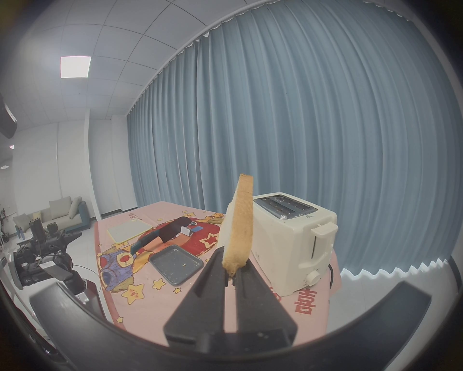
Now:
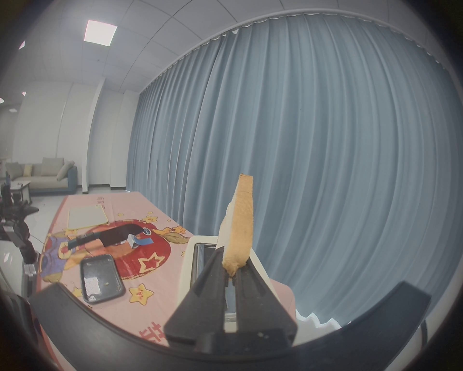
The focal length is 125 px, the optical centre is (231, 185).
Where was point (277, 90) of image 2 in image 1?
[262, 82]
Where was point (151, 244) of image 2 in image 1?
[202, 229]
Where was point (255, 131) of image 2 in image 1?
[253, 122]
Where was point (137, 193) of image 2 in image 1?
[162, 202]
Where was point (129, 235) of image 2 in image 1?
[182, 227]
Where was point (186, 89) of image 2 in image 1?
[175, 99]
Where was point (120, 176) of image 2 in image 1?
[129, 198]
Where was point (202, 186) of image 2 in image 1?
[217, 181]
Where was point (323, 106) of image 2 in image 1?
[305, 87]
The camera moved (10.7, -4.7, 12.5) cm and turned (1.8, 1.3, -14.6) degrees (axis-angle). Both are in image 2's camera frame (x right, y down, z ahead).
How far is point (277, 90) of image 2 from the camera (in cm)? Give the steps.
Same point in image 1: (262, 82)
Lens distortion: too large to triangulate
Estimated depth ≈ 78.5 cm
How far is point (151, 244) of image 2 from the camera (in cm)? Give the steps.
Same point in image 1: (202, 229)
Lens distortion: too large to triangulate
Estimated depth ≈ 37.9 cm
